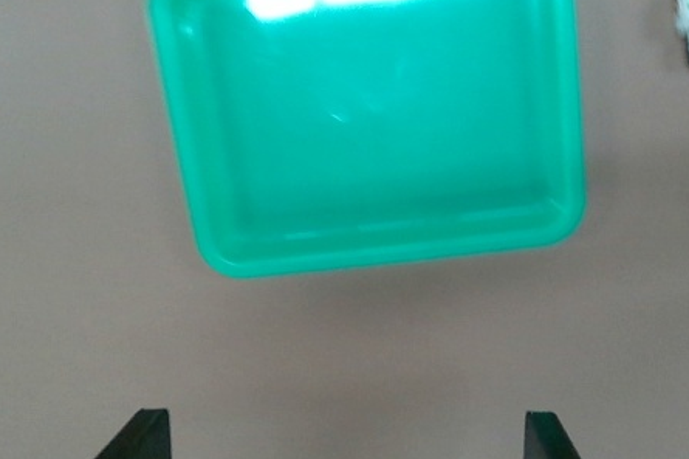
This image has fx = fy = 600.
How far is it from the fingertips to the green tray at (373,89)?
~0.376 m
